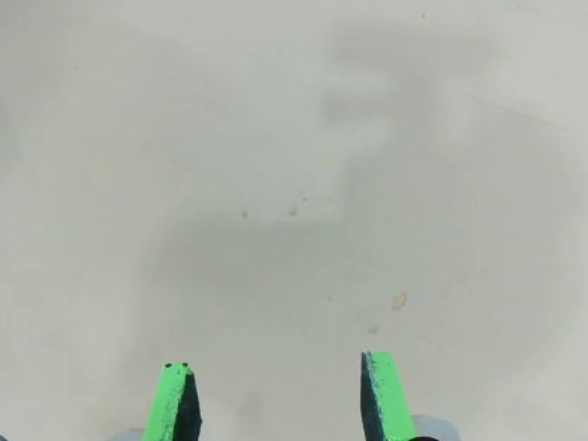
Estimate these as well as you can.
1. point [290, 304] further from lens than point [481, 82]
Yep
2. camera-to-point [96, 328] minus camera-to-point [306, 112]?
~46 mm
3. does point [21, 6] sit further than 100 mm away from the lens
Yep
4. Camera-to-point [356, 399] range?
~308 mm
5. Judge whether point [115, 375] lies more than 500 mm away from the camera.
Nope
